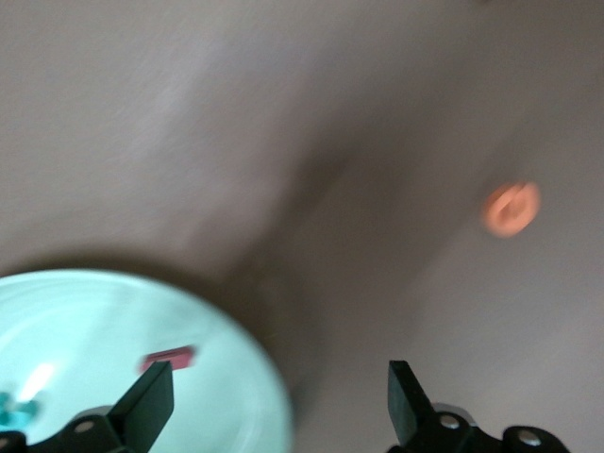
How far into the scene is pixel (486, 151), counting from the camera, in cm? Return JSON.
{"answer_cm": 19.0}

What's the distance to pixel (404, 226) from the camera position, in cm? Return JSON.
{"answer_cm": 19.7}

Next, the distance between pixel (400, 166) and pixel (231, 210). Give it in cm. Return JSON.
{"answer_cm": 8.9}

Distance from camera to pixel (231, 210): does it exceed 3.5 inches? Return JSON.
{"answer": true}

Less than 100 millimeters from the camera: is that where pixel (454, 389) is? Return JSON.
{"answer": false}

